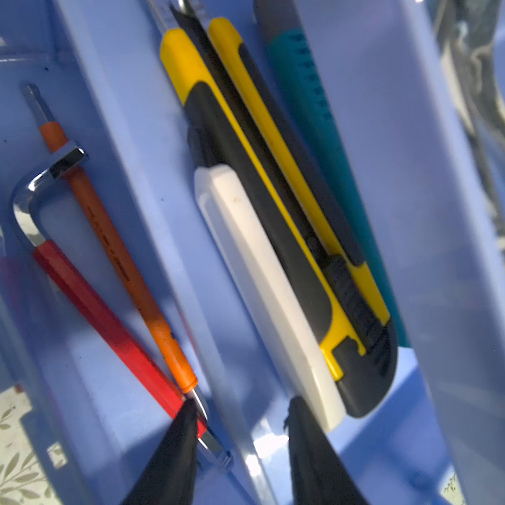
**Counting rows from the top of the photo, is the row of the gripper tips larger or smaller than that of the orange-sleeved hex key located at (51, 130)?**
Larger.

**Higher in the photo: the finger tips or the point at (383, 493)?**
The finger tips.

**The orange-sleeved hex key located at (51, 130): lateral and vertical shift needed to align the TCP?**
3.9 inches to the left, 2.9 inches up.

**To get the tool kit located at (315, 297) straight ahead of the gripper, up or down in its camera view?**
Up.

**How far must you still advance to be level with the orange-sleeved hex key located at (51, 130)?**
Roughly 4.0 inches.

